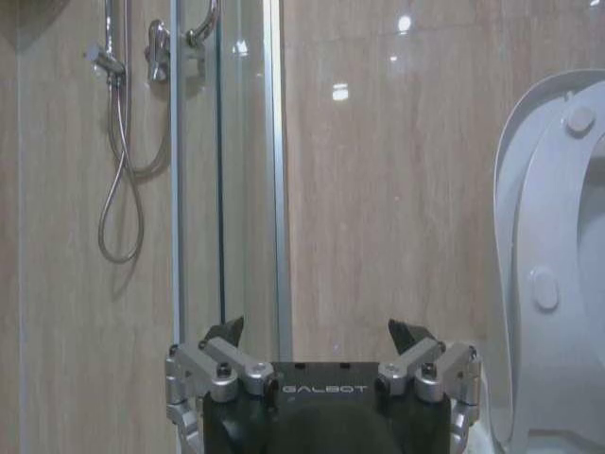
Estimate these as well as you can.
distance camera to the spot at pixel (x=167, y=298)	89.5 cm
distance between the spot at pixel (x=143, y=410) and the spot at pixel (x=417, y=165)	93.8 cm
depth to the spot at pixel (x=417, y=165)	82.4 cm
lens-to-spot at pixel (x=419, y=262) distance	81.9 cm
excess range of the spot at pixel (x=102, y=248) relative to the spot at pixel (x=182, y=188)	41.5 cm
measured depth of the spot at pixel (x=143, y=410)	89.5 cm
the spot at pixel (x=298, y=351) distance to camera	86.9 cm
the spot at pixel (x=182, y=188) → the spot at pixel (x=298, y=351) length	55.6 cm
